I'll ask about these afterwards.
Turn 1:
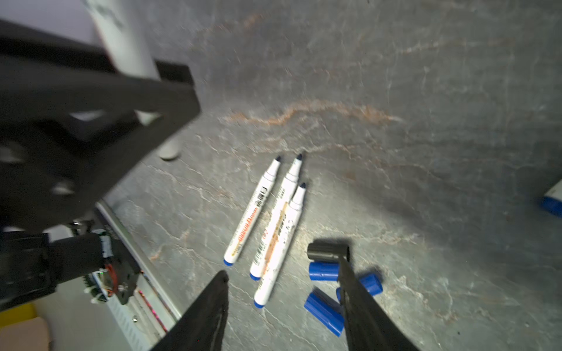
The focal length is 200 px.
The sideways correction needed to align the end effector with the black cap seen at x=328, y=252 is 38 mm to the right.
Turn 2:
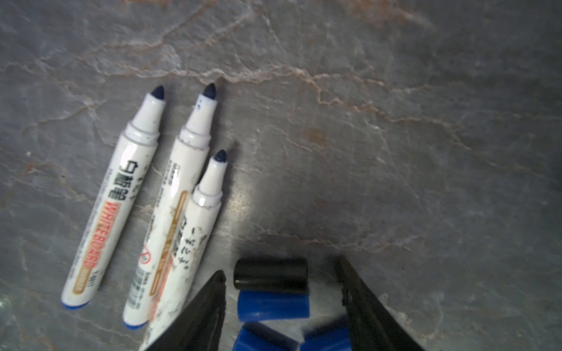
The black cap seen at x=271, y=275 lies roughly 7 mm from the fingertips.
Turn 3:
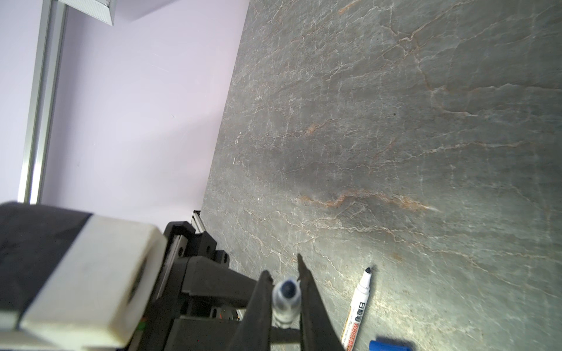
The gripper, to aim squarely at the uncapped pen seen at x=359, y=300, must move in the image down.
